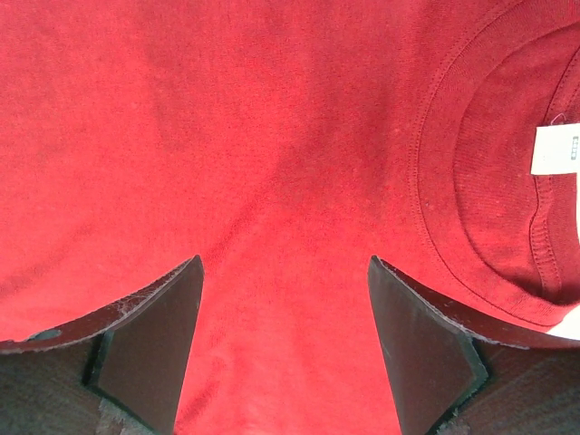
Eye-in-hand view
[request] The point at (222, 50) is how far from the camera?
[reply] about 19.3 cm
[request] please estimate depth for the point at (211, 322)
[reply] about 25.0 cm
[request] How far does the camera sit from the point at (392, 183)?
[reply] about 20.7 cm
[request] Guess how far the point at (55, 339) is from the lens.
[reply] about 6.9 cm
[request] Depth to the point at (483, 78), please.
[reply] about 18.5 cm
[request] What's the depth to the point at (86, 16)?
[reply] about 19.4 cm
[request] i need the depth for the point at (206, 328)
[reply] about 25.3 cm
